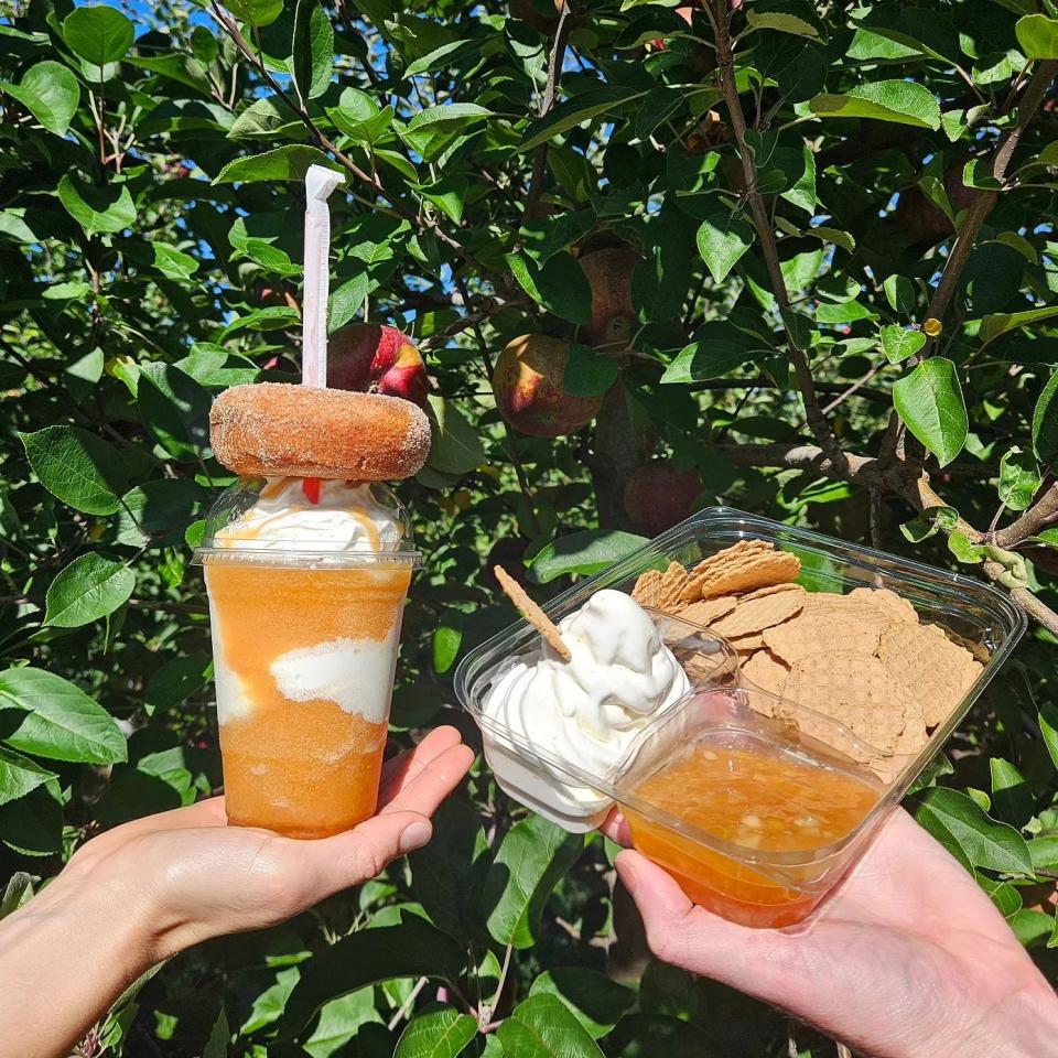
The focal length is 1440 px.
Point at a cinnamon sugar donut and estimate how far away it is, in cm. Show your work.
Location: (317, 433)
Edge pixels: (209, 424), (428, 442)
Span in pixels = sqrt((428 - 209)^2 + (442 - 424)^2) = 220 px
Physical span: about 8.6 cm
Distance from the camera = focal length * physical span / span in pixels = 1440 * 8.6 / 220 = 56.3 cm
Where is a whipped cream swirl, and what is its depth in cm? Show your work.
Location: (591, 687)
Edge pixels: (527, 742), (657, 632)
Span in pixels = sqrt((657 - 527)^2 + (742 - 632)^2) = 170 px
Physical span: about 7.4 cm
Distance from the camera = focal length * physical span / span in pixels = 1440 * 7.4 / 170 = 62.7 cm
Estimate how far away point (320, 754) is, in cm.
59.8
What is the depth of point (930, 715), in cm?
65.4
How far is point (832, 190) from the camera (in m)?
0.738
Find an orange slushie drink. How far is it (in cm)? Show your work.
Location: (305, 650)
Edge pixels: (295, 835), (325, 482)
Span in pixels = sqrt((325 - 295)^2 + (835 - 482)^2) = 354 px
Physical span: about 14.6 cm
Distance from the camera = focal length * physical span / span in pixels = 1440 * 14.6 / 354 = 59.4 cm
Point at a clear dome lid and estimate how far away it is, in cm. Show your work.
Location: (308, 524)
Edge pixels: (206, 524), (409, 526)
Span in pixels = sqrt((409 - 206)^2 + (526 - 524)^2) = 203 px
Physical span: about 8.3 cm
Distance from the camera = focal length * physical span / span in pixels = 1440 * 8.3 / 203 = 58.9 cm
